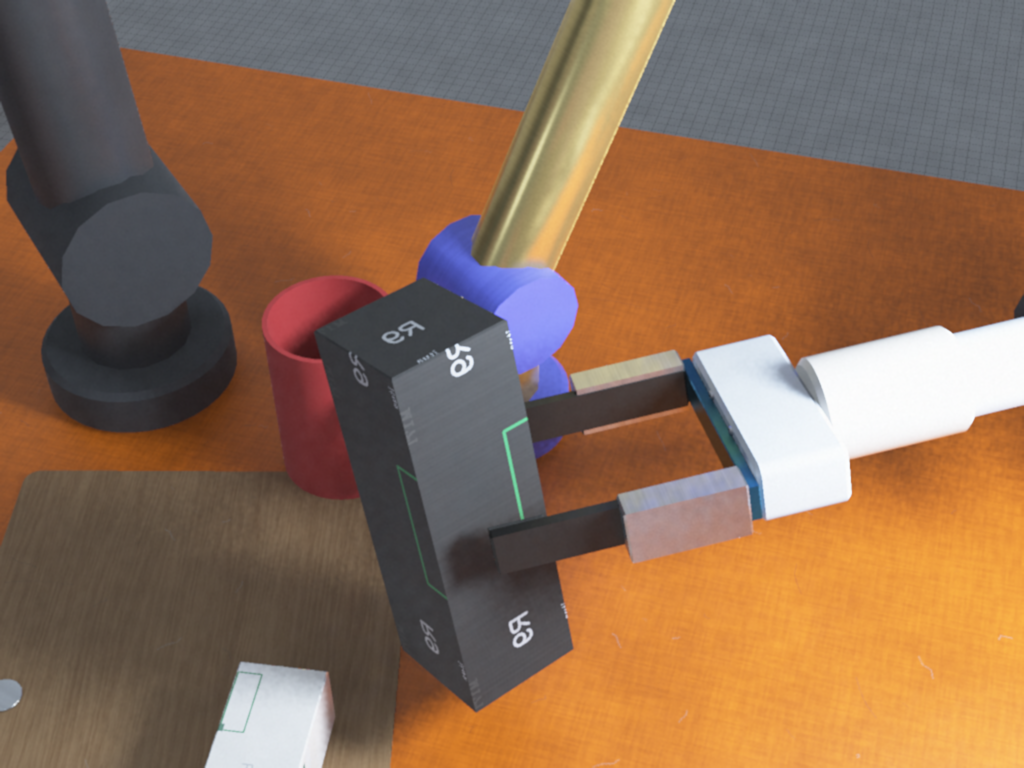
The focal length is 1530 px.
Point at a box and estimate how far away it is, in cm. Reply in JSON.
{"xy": [446, 484], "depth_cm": 69.6}
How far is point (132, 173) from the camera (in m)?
0.888
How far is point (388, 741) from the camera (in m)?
0.807
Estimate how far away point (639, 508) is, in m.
0.691
